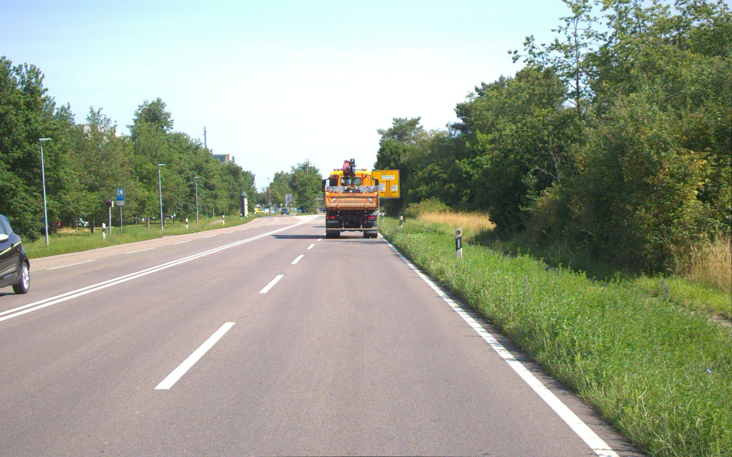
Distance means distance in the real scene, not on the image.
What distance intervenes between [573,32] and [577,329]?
140ft

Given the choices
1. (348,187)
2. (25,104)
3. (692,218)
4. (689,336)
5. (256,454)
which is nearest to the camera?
(256,454)

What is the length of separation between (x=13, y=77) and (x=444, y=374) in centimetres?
6411

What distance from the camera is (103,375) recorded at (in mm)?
11700

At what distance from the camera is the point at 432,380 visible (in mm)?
11385

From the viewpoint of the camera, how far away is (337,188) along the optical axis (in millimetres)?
60612

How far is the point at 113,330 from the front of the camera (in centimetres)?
1585

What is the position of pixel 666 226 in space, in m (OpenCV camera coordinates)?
(5.96, 0.06, 25.75)

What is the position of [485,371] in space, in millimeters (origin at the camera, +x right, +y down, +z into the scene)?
(1132, 1352, 12078)

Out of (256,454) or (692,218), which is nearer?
(256,454)

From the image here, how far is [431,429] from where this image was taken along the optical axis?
899 cm

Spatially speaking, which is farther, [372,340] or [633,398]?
[372,340]

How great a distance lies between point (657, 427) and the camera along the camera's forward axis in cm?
829

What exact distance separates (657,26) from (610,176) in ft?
66.6

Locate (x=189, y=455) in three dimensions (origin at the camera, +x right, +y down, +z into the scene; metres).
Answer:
(-1.06, 1.40, 7.96)

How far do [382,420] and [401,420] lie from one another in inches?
5.4

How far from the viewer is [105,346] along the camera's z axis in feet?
46.1

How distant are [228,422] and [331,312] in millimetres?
9526

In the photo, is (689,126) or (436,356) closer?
(436,356)

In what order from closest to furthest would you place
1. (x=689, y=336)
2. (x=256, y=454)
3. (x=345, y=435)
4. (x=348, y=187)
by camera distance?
1. (x=256, y=454)
2. (x=345, y=435)
3. (x=689, y=336)
4. (x=348, y=187)

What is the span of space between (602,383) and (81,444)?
417cm

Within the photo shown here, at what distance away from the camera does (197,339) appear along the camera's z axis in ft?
48.5

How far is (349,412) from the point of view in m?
9.64
